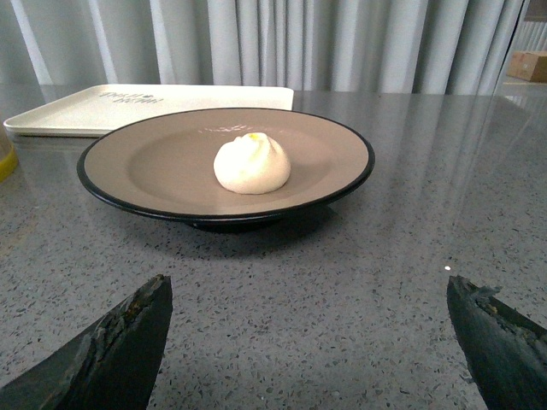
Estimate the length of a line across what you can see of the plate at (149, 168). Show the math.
True span ≈ 20.4 cm
Edges: (80, 179), (374, 154)
Span in pixels = √((374 − 80)² + (179 − 154)²) = 295 px
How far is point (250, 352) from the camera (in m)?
0.163
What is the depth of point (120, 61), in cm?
68.9
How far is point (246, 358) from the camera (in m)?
0.160
